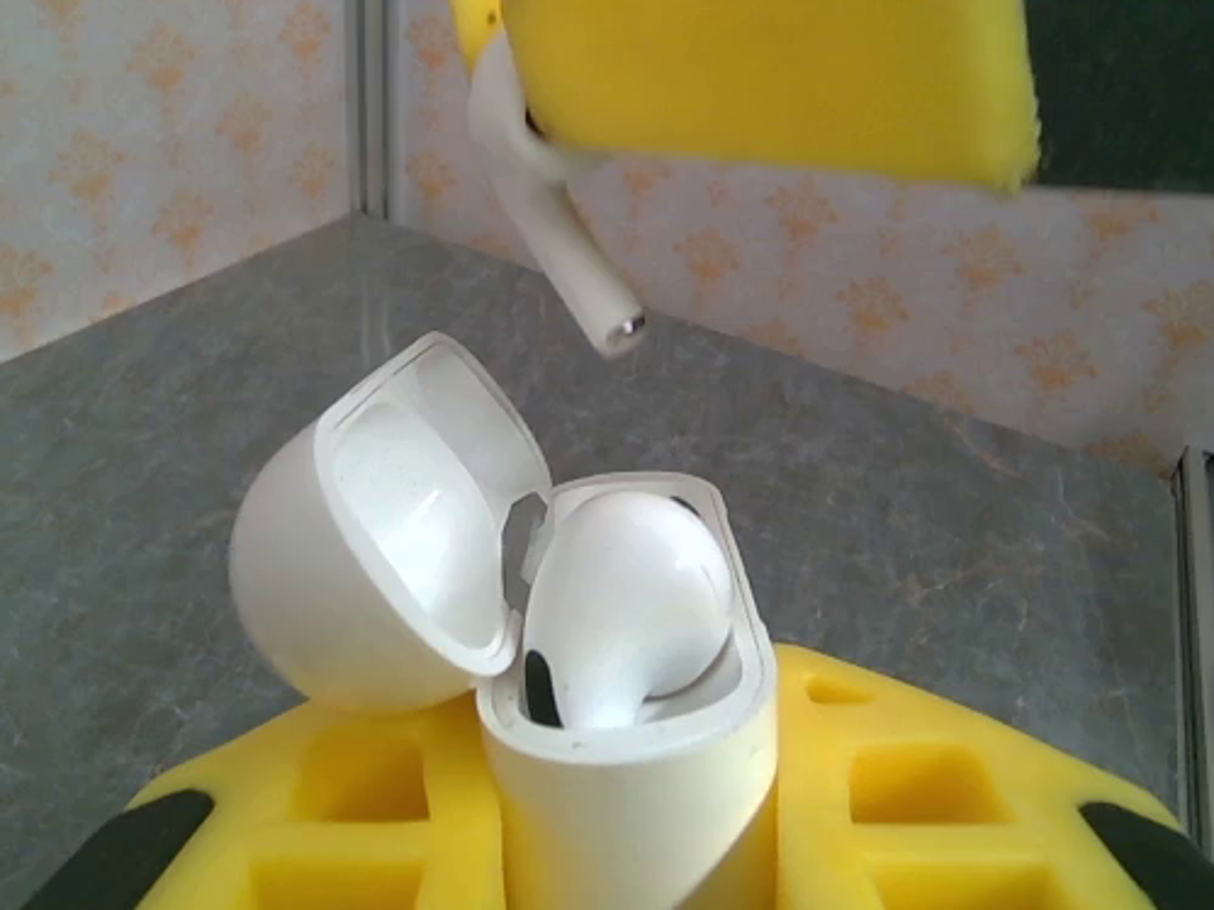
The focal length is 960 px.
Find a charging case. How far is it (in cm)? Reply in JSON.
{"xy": [641, 799], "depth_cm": 5.8}
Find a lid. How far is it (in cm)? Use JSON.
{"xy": [383, 543], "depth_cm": 6.2}
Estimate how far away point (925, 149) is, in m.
0.068
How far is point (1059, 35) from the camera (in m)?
0.064
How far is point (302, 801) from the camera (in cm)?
6.3
